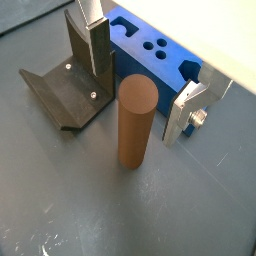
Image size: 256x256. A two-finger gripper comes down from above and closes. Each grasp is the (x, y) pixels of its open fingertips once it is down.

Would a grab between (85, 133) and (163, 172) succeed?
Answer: No

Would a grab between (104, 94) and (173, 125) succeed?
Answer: Yes

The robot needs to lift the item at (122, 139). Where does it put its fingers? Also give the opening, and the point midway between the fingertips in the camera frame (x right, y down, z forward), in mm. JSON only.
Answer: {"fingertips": [[108, 111], [162, 122]], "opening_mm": 62, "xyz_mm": [12, -9, 180]}

